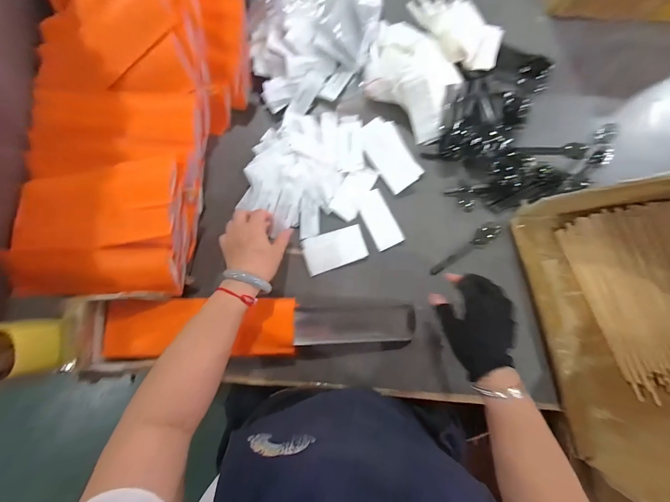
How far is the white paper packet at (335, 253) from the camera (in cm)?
50.6
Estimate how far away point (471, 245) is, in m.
0.499
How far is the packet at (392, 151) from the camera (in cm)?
52.6
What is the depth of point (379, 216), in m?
0.511
